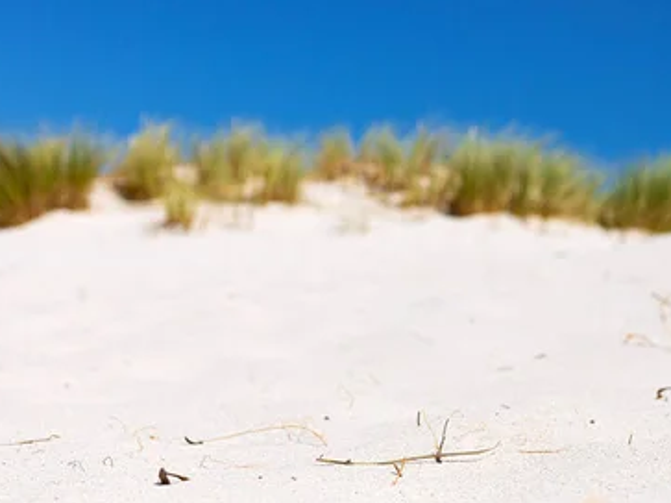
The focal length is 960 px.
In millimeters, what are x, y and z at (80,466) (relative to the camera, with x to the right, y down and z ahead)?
(-416, 353, 1598)

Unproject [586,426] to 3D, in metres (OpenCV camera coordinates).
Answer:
(0.45, 0.31, 1.69)

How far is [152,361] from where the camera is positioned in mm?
2542

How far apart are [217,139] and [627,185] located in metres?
2.46

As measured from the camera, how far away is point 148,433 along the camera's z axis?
6.10 ft

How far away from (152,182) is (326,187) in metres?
1.03

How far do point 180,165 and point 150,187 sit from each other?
549mm

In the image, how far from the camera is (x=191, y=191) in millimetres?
5020

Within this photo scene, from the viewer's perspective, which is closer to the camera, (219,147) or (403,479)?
(403,479)

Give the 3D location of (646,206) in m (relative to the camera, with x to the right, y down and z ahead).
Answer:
(1.82, -0.27, 5.53)

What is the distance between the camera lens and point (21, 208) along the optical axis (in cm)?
506

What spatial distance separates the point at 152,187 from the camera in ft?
17.9

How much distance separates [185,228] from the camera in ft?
15.2

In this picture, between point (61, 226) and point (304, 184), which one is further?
point (304, 184)

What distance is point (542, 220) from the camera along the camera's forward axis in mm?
5179

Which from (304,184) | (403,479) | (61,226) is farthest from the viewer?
(304,184)

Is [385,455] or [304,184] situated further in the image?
[304,184]

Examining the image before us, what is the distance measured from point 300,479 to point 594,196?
4.46m

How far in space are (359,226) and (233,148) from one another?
1.39m

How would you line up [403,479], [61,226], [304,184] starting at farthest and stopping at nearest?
[304,184] > [61,226] > [403,479]

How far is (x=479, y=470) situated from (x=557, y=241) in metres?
3.40

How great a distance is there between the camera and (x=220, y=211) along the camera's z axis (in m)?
5.03

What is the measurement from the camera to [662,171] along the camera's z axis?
5547 millimetres
